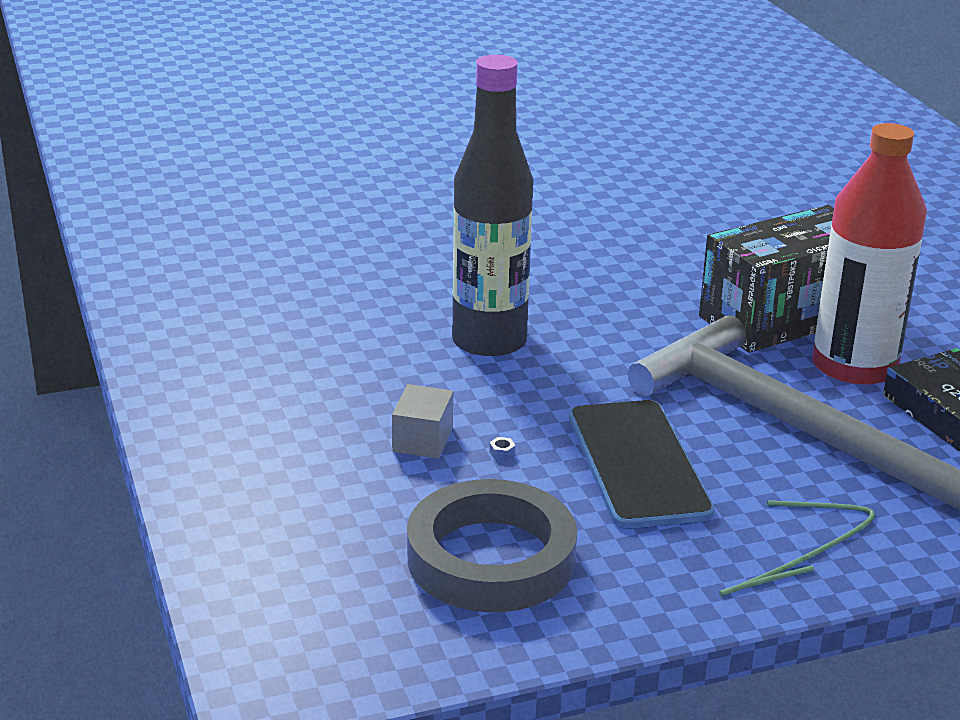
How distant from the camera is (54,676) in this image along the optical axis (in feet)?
7.309

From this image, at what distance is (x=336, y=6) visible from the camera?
1976 millimetres

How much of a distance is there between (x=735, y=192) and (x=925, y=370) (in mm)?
379

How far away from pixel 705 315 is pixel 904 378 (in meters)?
0.184

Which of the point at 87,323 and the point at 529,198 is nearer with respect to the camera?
the point at 529,198

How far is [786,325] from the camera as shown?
4.197ft

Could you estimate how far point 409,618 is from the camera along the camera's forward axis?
3.241ft

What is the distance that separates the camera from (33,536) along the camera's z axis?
2499 millimetres

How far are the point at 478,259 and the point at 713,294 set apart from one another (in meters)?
0.206

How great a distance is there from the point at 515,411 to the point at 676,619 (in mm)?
253

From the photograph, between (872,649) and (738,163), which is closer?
(738,163)

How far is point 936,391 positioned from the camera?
1179 millimetres

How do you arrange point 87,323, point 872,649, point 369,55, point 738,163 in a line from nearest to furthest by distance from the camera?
point 87,323
point 738,163
point 369,55
point 872,649

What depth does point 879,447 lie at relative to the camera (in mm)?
1122

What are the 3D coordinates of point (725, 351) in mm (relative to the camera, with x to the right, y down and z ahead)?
(192, -7, 1255)

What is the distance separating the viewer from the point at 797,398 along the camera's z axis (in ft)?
3.837

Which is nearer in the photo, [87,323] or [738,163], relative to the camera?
[87,323]

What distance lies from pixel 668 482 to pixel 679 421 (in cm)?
9.2

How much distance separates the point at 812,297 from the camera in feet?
4.196

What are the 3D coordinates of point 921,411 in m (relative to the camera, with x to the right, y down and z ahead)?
(0.326, 0.038, 1.185)

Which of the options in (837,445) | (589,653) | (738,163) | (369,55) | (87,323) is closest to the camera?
(589,653)

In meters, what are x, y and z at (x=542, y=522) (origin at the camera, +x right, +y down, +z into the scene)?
(0.041, 0.106, 1.049)

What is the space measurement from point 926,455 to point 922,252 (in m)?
0.372
